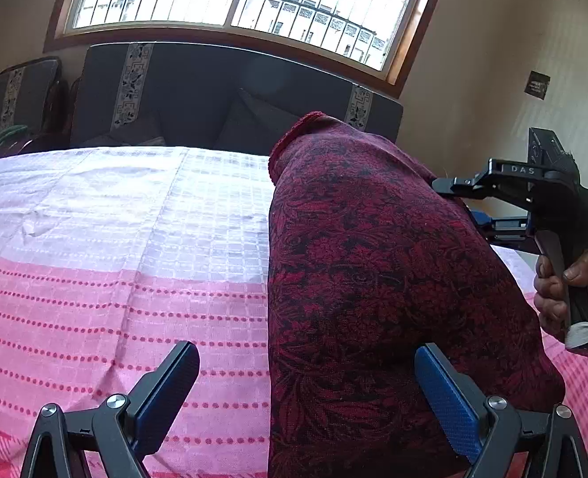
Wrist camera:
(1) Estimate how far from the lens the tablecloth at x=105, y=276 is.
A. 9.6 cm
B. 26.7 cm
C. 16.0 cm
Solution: C
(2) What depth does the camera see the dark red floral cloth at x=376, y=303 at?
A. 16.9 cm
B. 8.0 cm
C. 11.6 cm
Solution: C
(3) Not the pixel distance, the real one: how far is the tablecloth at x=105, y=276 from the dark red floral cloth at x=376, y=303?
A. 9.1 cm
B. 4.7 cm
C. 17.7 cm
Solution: C
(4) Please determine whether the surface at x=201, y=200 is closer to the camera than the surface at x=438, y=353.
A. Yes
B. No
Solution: B
